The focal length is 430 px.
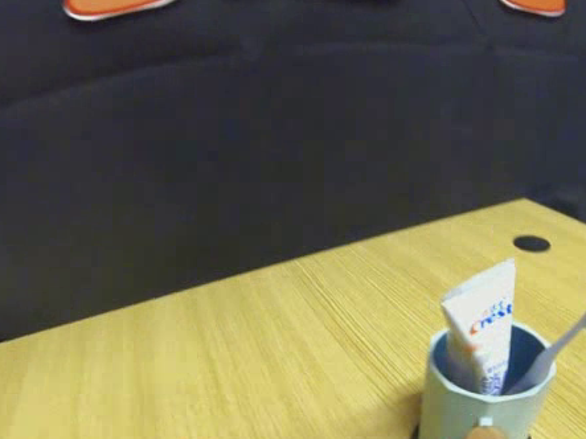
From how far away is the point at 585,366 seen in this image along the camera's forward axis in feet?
0.801

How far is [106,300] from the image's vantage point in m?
0.395

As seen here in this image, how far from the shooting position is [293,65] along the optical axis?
365mm

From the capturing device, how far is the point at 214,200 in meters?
0.391

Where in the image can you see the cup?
[482,414]

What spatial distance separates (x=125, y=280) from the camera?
39.4cm

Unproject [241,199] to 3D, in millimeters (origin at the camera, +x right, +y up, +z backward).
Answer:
(-49, 23, -400)

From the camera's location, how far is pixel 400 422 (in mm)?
238

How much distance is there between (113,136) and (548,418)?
1.350 ft

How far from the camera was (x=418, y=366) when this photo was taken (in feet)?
0.942

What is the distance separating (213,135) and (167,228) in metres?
0.106

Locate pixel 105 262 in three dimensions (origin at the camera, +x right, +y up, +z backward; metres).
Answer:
(-0.182, -0.042, -0.378)

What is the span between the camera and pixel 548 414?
0.212 meters

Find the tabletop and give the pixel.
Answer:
[199,372]

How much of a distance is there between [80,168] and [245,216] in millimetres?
165
